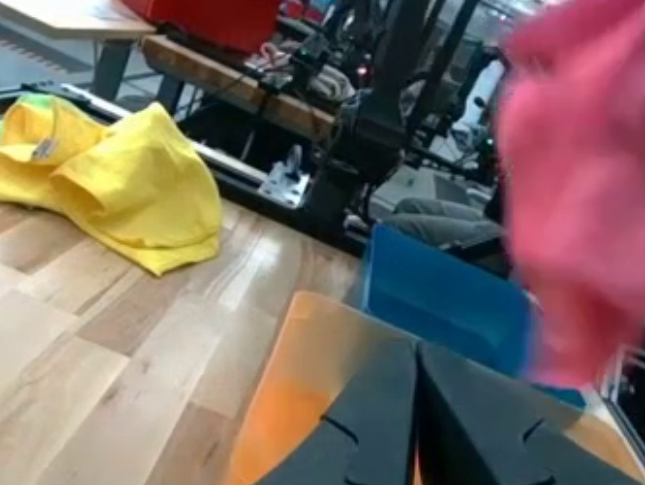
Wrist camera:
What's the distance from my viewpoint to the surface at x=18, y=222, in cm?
50.0 cm
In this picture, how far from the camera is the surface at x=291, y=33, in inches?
82.1 in
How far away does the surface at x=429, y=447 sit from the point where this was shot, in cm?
8.8 cm
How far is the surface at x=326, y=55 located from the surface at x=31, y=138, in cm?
141.0 cm
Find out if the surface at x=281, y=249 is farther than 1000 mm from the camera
No
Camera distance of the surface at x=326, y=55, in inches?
74.2 in
